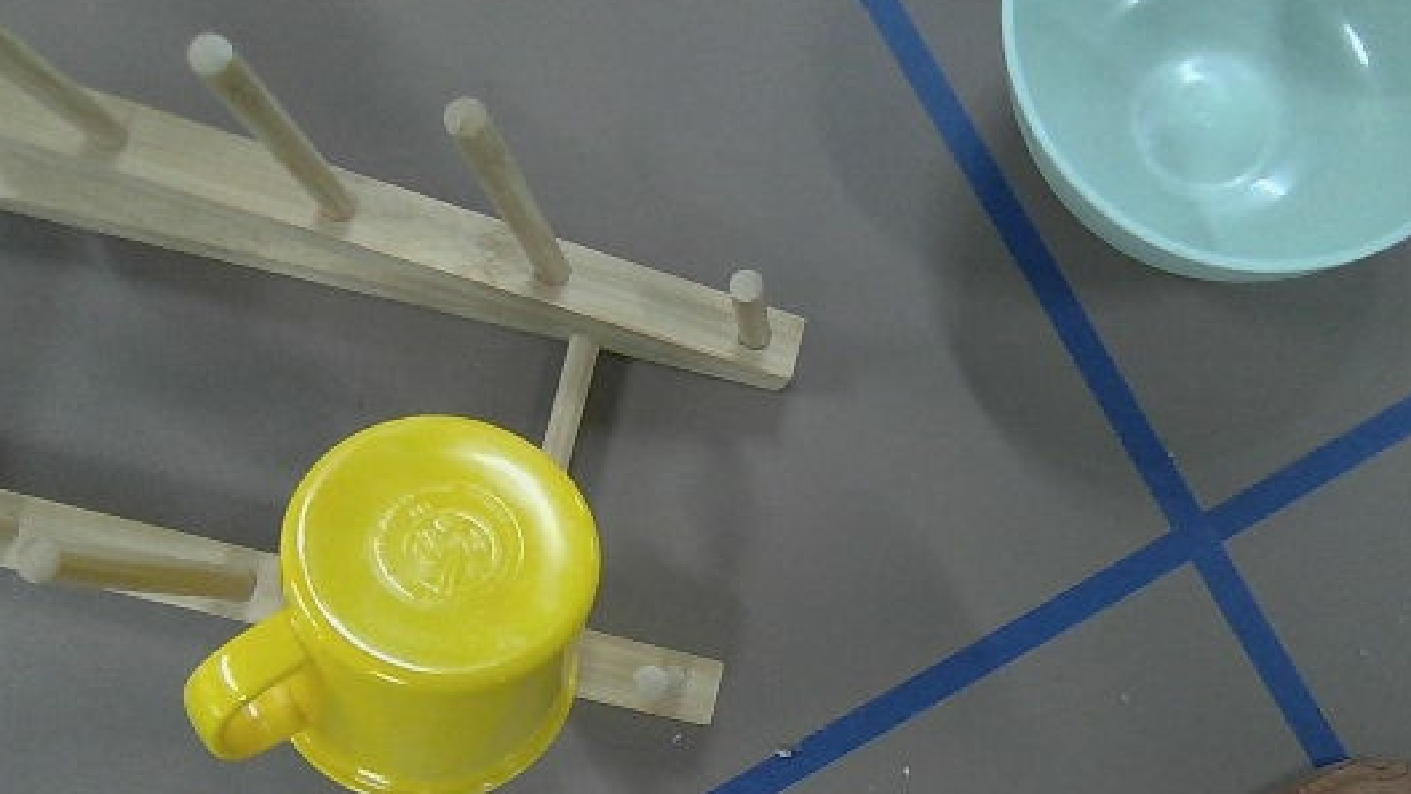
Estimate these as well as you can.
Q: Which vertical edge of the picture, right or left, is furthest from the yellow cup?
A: Right.
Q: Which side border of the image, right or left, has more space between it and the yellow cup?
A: Right.
